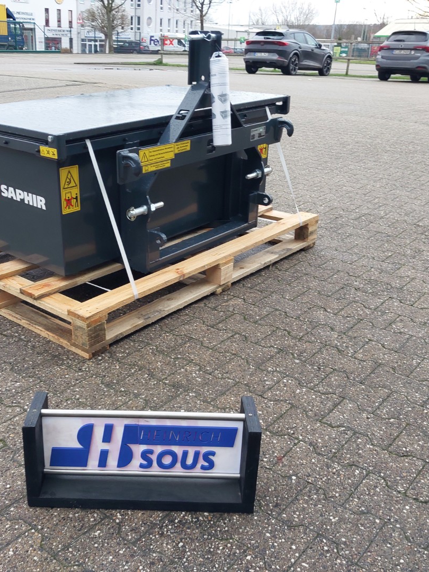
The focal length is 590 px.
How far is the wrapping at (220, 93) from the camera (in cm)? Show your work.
Edge pixels: (218, 51), (222, 146)
Actual span ≈ 38.2 cm
Span in the image = √((222 - 218)² + (146 - 51)²) = 95 px
Depth = focal length × actual span / span in the image = 590 × 38.2 / 95 = 237.2 cm
